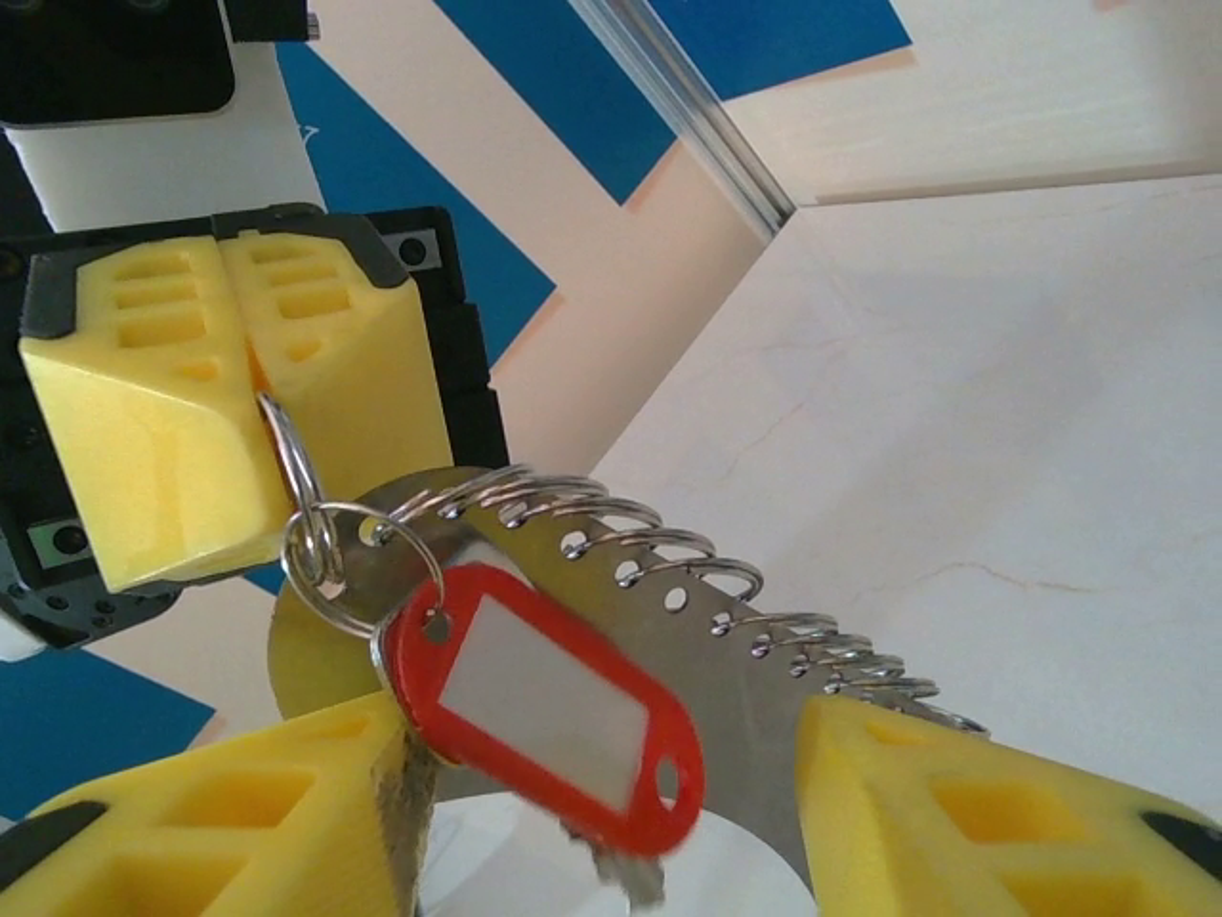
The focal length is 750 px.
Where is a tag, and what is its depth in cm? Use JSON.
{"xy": [506, 682], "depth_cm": 8.7}
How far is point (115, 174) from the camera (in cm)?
13.8
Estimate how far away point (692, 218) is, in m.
0.822
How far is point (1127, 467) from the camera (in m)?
0.385
